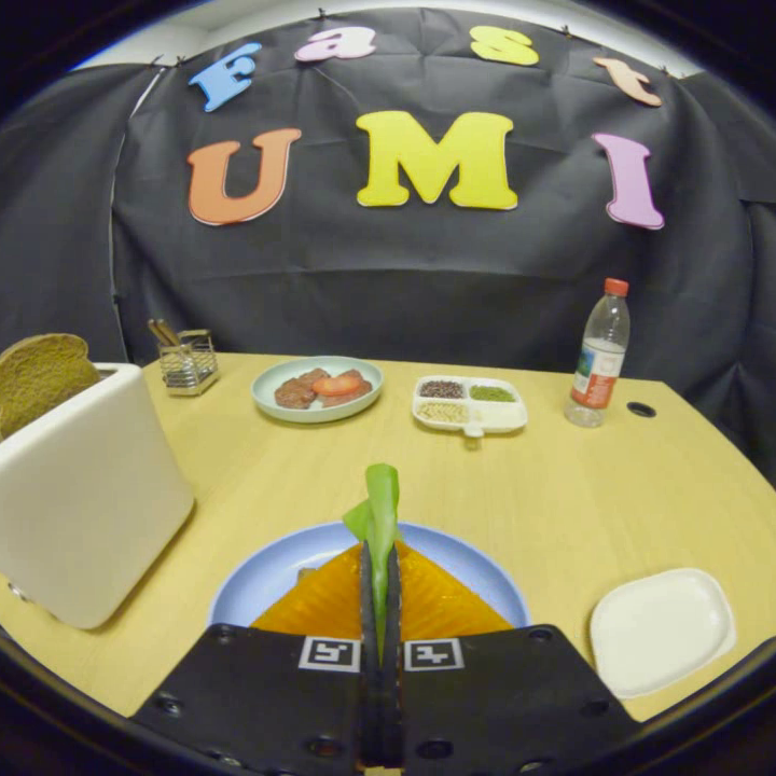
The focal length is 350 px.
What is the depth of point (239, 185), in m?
0.64
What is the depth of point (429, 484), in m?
0.35
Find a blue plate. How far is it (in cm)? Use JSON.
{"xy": [262, 578], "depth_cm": 20.3}
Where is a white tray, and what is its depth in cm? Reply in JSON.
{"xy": [493, 416], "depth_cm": 46.2}
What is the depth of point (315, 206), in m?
0.67
